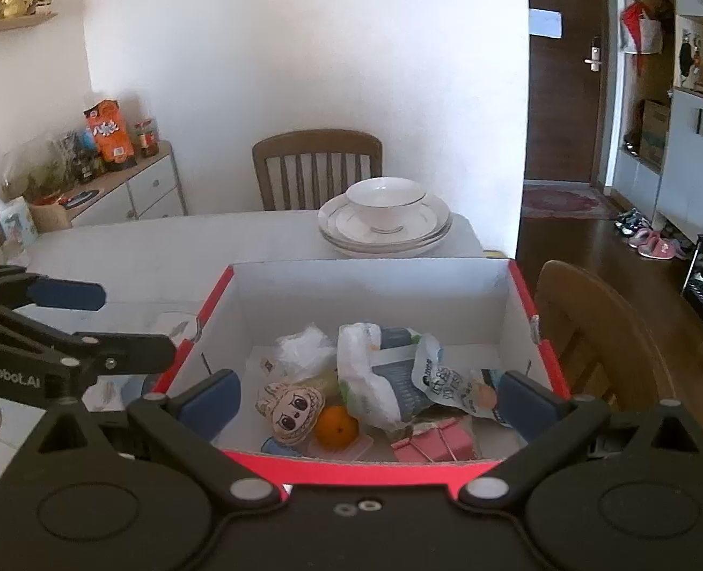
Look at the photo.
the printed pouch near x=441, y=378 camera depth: 30.8 cm
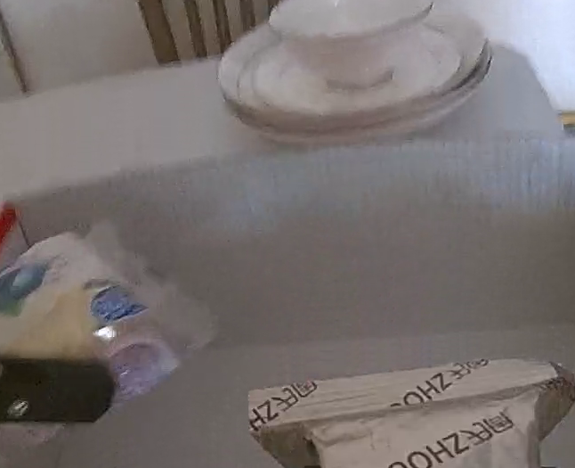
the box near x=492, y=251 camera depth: 29.0 cm
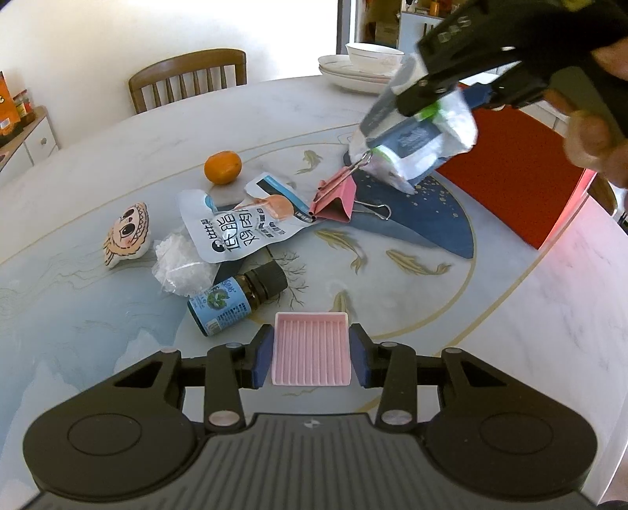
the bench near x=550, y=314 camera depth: 17.7 cm
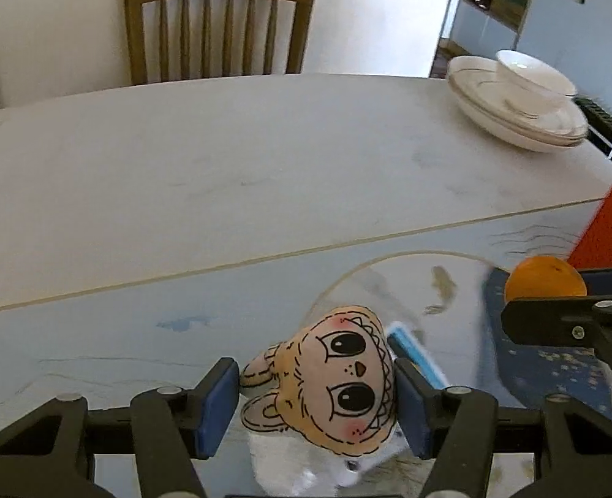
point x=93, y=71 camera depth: 102.2 cm
